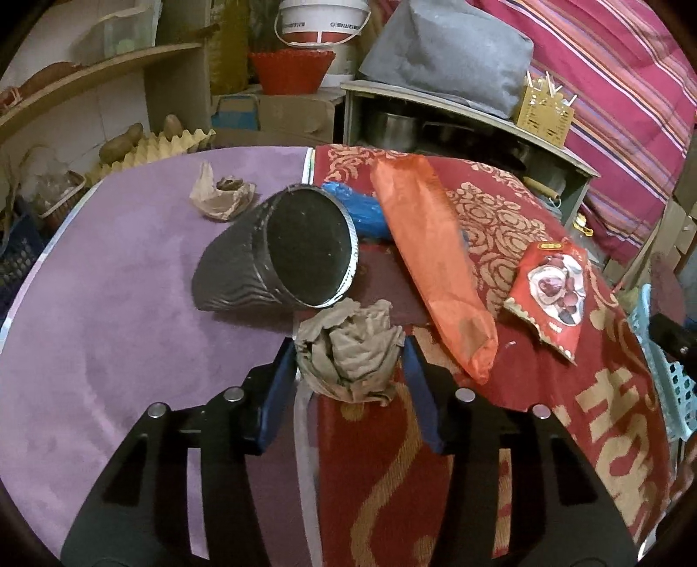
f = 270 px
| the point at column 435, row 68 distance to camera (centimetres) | 55.6 |
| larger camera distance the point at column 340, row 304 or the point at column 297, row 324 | point at column 297, row 324 |
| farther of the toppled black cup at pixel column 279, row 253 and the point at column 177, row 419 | toppled black cup at pixel column 279, row 253 |
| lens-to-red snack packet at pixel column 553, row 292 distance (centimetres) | 15.6 |
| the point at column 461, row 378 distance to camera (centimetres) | 13.7 |
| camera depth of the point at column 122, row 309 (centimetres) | 14.4 |
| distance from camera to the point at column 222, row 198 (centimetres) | 20.2 |
